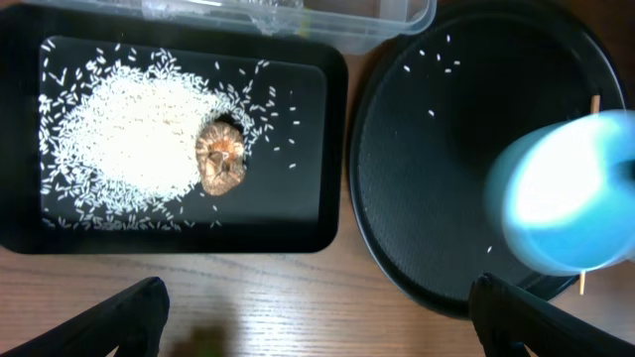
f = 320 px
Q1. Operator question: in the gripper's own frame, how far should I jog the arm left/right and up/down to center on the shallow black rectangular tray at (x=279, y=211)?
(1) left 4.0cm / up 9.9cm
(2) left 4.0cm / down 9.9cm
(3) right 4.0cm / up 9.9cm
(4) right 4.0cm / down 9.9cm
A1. (2) left 4.0cm / down 9.9cm

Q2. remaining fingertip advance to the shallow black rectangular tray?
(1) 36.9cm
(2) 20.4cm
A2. (2) 20.4cm

